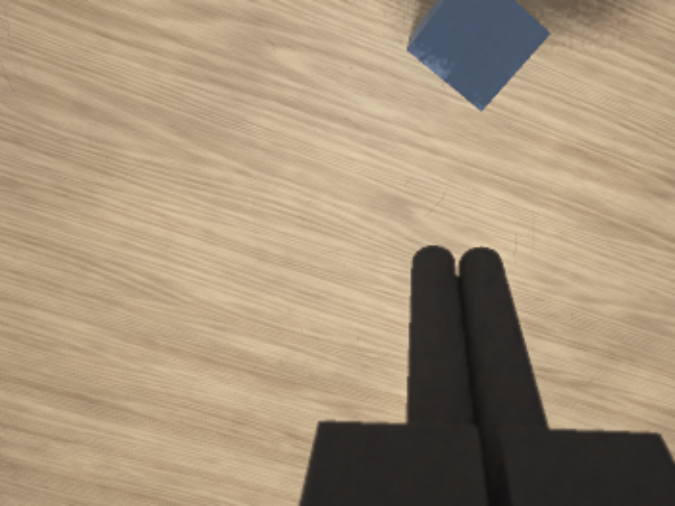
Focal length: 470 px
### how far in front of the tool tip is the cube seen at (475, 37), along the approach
7.2 cm.

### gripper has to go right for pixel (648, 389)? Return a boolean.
True

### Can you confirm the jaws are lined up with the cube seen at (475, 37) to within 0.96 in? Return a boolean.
False

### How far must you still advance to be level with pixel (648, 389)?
10.9 cm.

